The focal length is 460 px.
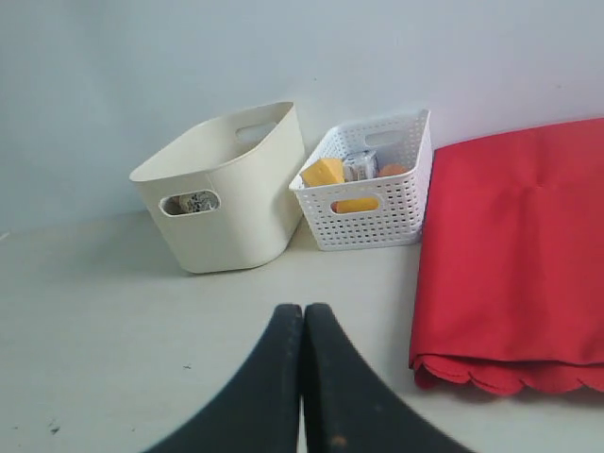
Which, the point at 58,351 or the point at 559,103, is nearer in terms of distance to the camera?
the point at 58,351

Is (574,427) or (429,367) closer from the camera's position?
(574,427)

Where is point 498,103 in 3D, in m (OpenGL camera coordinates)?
(0.260, 0.138, -0.613)

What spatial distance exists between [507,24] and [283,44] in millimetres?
288

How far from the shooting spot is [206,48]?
2.281 ft

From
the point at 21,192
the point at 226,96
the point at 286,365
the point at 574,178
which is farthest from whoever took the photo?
the point at 21,192

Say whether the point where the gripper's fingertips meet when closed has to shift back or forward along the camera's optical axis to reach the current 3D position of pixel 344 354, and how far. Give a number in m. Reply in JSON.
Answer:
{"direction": "back", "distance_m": 0.030}

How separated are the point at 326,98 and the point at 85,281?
44.0 centimetres

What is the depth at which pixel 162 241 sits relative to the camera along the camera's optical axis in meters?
0.729

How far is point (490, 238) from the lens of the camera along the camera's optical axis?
45.8 centimetres

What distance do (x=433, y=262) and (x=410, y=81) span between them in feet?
0.964

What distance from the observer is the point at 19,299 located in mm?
690

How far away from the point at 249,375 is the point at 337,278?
421 millimetres

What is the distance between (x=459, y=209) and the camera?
20.23 inches

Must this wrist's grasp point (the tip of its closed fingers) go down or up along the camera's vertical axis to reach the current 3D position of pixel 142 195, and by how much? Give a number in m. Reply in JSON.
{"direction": "up", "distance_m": 0.049}

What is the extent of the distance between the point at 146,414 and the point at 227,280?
7.41 inches

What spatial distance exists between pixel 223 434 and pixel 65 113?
897 millimetres

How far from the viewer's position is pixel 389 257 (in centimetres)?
50.6

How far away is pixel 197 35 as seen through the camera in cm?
68.9

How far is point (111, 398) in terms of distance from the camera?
429 millimetres

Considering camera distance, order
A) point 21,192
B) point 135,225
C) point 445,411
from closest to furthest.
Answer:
point 445,411 < point 135,225 < point 21,192

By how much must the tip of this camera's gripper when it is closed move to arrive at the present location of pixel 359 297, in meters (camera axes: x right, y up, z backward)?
(0.056, -0.054, -0.337)

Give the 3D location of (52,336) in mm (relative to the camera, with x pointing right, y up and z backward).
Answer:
(-297, -153, -563)

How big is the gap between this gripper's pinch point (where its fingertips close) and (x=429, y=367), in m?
0.246

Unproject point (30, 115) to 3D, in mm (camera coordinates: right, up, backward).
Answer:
(-494, 170, -861)

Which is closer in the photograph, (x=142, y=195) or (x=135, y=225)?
(x=142, y=195)

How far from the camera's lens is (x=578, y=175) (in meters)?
0.510
